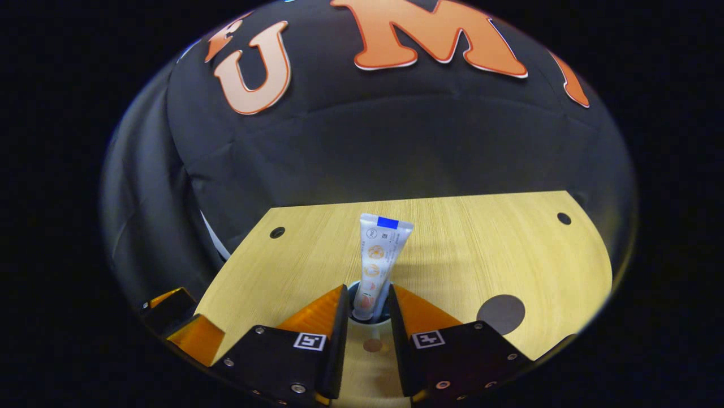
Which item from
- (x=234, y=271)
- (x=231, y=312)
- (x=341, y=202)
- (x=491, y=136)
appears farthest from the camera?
(x=341, y=202)

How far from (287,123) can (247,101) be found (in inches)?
6.28

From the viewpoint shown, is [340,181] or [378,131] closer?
[378,131]

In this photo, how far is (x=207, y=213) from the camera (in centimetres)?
49.2

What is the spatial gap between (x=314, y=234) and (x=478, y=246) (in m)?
0.37

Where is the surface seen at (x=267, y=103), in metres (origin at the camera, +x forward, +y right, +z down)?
(0.334, -0.237, -0.294)

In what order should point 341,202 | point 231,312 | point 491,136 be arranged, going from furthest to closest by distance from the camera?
point 341,202 → point 491,136 → point 231,312

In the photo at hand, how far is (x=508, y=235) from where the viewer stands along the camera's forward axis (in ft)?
0.95

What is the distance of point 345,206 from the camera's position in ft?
1.69

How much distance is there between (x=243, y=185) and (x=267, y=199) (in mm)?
105

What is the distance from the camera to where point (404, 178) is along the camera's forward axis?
437mm

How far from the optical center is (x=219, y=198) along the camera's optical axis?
0.49m

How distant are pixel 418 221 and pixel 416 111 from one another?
27.1cm

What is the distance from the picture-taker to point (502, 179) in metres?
0.37

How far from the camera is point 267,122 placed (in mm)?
371

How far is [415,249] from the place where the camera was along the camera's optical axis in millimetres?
330

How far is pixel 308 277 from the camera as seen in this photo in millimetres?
318

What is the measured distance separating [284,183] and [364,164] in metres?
0.26

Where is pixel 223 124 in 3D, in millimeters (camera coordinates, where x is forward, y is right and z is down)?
(376, -433, -296)

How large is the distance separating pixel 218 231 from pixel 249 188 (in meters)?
0.26

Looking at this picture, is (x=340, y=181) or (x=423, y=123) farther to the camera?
(x=340, y=181)

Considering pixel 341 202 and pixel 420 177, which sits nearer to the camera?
pixel 420 177

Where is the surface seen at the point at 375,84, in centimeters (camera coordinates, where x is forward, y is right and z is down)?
(28.2, 2.4, -28.0)
